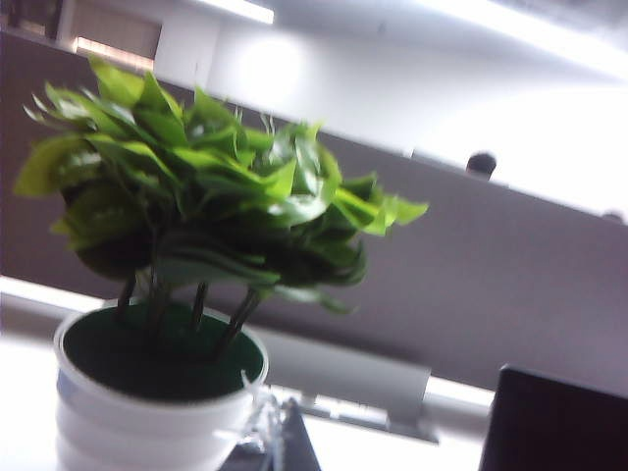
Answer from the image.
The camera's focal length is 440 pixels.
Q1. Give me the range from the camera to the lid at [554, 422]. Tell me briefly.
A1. 28.5 cm.

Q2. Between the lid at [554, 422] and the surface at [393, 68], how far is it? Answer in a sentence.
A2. I get 358.5 cm.

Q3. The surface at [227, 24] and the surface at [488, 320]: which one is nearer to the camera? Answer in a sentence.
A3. The surface at [488, 320] is nearer the lens.

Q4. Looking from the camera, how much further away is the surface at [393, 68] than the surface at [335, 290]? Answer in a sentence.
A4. Depth difference is 288.9 cm.

